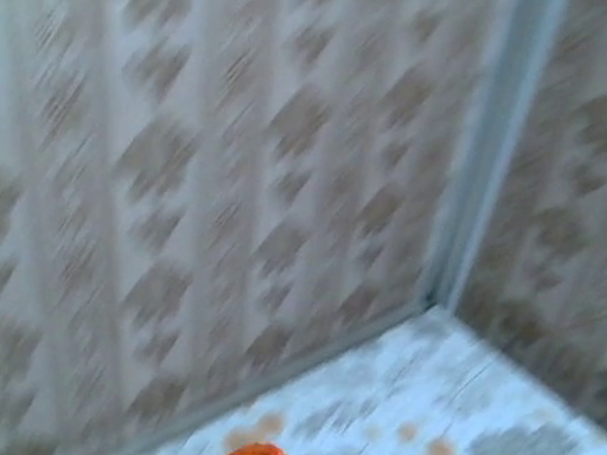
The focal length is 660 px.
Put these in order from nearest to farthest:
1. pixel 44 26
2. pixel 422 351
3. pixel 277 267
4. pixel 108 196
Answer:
pixel 44 26
pixel 108 196
pixel 277 267
pixel 422 351

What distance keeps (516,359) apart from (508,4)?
43.8 centimetres

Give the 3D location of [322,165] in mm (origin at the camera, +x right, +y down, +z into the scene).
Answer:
(18, -58, 633)

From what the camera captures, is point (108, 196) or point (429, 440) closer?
point (108, 196)

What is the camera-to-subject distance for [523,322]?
0.831m

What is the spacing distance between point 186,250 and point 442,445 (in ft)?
1.113

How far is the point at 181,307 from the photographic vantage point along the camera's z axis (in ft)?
1.970

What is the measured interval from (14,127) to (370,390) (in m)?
0.477

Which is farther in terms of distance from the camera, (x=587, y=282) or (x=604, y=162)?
(x=587, y=282)

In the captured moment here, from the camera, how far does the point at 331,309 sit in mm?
780

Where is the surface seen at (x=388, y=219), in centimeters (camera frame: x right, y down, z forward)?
(9.7, -0.8, 76.3)

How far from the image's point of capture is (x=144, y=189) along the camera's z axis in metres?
0.506

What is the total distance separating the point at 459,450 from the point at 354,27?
431 millimetres

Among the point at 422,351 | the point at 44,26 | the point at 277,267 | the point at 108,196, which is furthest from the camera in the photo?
the point at 422,351

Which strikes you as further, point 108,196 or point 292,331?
point 292,331

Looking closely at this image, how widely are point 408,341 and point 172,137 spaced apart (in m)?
0.435

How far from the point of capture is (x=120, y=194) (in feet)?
1.619

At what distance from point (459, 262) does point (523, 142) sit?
18.0 cm

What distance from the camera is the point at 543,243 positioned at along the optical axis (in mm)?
779

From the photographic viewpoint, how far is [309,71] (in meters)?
0.559

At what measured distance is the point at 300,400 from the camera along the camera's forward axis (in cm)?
70.2

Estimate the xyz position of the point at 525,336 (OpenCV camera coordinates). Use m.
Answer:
(0.279, 0.138, 0.834)

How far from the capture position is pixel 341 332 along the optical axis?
2.663 feet
